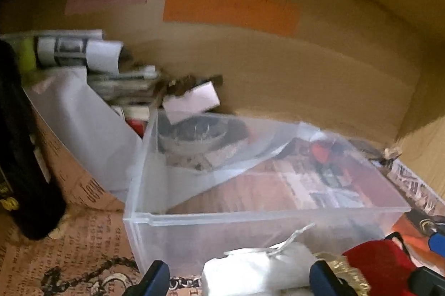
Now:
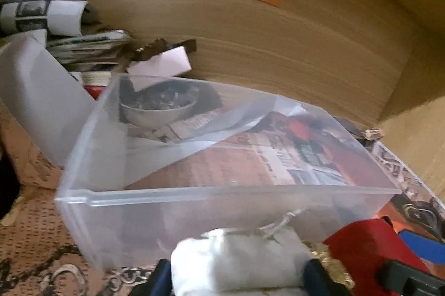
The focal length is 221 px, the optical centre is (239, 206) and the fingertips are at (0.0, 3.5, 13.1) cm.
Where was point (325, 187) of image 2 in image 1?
[341, 209]
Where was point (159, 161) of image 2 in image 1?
[196, 187]
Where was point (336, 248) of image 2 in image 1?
[354, 259]
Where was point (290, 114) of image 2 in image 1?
[312, 140]
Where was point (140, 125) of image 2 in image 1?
[176, 154]
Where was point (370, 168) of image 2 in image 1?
[384, 188]
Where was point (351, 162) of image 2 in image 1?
[368, 183]
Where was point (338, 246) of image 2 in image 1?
[356, 257]
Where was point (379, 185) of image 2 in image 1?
[393, 204]
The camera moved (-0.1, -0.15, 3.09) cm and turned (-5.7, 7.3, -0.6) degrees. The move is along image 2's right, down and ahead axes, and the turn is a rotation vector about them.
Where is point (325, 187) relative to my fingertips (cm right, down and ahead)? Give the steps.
Match in image 1: (341, 209)
Lens distortion: too large to triangulate
Estimated depth ≈ 12.8 cm
Right of the camera ≈ 5.2 cm
Down from the camera ≈ -1.2 cm
From the fingertips = (right, down, depth) − fingertips = (5.2, -1.2, 12.8) − (0.0, 3.5, 13.1) = (5.2, -4.7, -0.3) cm
Would the fingertips close on that exact spot? no
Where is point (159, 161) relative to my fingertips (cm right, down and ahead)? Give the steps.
Match in image 1: (196, 187)
Lens distortion: small
With the camera's turn undone = (196, 187) rotated by (5.7, -7.3, 0.6) degrees = (165, 163)
Disparity in x = 165 − 159 = 6 px, too small to triangulate
Estimated depth ≈ 20.8 cm
Right of the camera ≈ -8.0 cm
Down from the camera ≈ -4.6 cm
From the fingertips = (right, down, depth) − fingertips = (-8.0, -4.6, 20.8) − (0.0, 3.5, 13.1) = (-8.0, -8.1, 7.7) cm
Would the fingertips close on that exact spot? no
